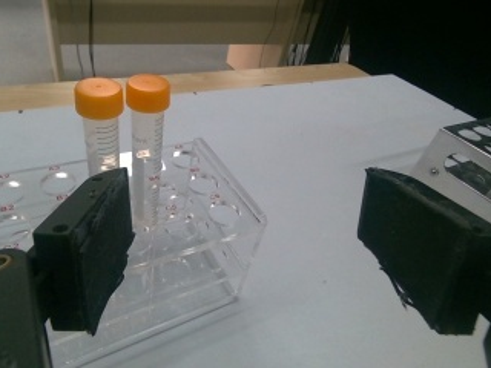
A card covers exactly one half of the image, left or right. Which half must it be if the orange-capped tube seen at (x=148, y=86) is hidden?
Left.
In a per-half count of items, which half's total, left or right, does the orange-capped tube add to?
Left.
